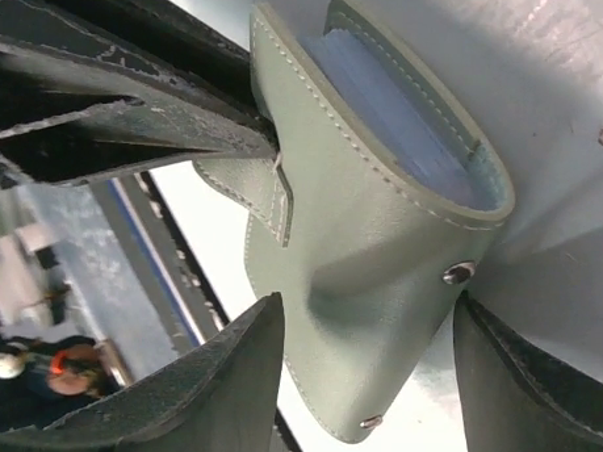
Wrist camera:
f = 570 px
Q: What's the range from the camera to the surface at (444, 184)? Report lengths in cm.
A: 11.1 centimetres
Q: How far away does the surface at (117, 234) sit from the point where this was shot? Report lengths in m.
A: 0.429 metres
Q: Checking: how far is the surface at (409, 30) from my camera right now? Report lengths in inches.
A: 5.0 inches
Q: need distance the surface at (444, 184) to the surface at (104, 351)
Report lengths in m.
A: 0.673 metres
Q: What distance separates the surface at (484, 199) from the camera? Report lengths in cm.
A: 10.9 centimetres
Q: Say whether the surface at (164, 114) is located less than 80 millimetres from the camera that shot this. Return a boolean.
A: False
